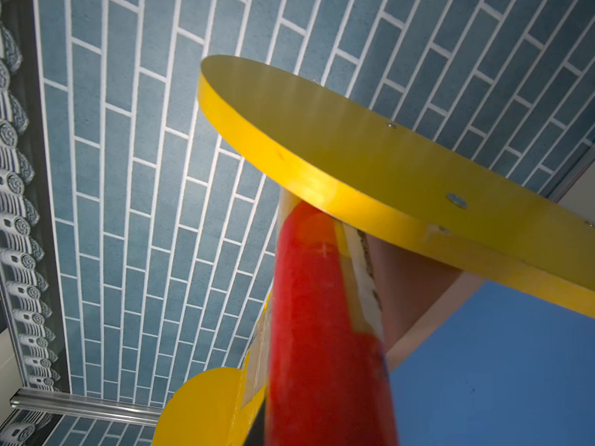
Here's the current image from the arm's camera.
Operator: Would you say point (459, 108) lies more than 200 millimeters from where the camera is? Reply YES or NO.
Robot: YES.
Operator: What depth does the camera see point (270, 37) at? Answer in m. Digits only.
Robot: 0.369
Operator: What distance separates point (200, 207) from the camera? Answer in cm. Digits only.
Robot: 48.4
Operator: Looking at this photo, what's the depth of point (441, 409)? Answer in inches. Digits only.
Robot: 14.9
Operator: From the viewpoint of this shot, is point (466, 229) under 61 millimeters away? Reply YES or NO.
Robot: NO.
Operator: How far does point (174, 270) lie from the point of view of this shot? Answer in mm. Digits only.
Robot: 543
